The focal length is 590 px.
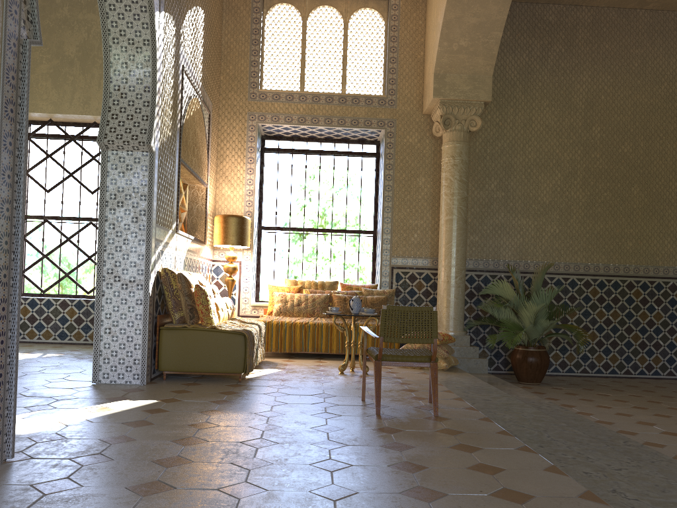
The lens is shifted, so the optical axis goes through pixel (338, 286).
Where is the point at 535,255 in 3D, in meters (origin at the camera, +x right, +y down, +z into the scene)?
(4.41, -0.69, 13.09)

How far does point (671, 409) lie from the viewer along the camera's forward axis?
31.1ft

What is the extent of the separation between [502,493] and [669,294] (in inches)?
444

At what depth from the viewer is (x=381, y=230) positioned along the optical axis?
12944 mm

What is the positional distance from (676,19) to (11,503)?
51.1 ft

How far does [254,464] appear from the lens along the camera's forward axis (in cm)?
442

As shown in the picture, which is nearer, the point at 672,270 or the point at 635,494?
the point at 635,494

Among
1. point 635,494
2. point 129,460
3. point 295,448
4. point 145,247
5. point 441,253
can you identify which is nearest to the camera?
point 635,494

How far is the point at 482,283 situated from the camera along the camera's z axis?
13.0 meters

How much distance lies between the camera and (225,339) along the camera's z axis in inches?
322

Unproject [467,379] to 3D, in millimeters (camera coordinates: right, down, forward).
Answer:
(2094, 1500, 9484)

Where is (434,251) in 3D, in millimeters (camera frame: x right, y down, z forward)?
(2122, -778, 13000)

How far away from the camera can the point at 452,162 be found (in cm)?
1212

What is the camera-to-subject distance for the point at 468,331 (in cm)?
1301

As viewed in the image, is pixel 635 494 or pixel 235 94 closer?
pixel 635 494

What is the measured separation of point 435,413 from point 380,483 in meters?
2.49

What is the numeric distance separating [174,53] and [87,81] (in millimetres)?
5072

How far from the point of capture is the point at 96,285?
7.73 metres

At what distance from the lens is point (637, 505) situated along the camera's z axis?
3830 mm

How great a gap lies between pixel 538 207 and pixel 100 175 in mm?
9329

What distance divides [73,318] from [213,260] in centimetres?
324

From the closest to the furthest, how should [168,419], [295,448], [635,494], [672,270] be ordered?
[635,494] < [295,448] < [168,419] < [672,270]

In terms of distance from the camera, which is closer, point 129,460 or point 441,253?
point 129,460
